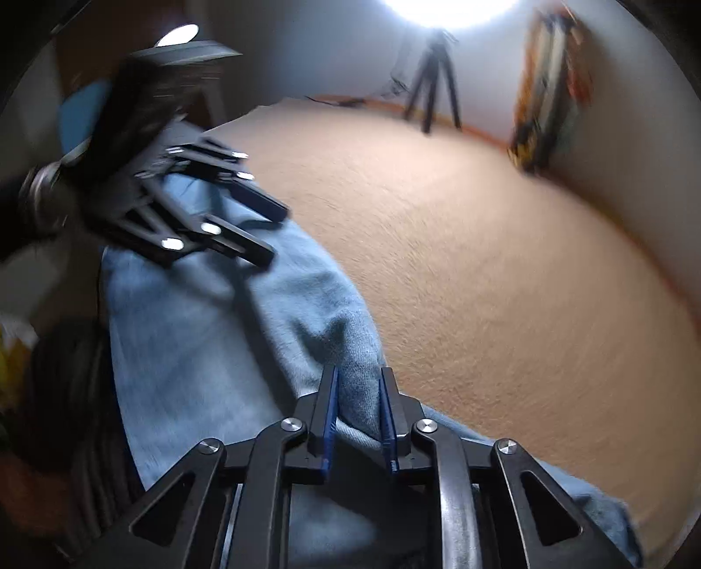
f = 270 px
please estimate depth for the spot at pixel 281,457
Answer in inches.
2.5 in

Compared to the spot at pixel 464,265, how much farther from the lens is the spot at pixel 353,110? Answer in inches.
9.2 in

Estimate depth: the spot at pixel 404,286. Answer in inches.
7.8 in

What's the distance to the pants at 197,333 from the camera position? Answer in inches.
6.3 in

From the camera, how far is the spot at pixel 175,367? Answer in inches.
5.7 in

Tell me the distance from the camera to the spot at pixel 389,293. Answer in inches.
7.7 in

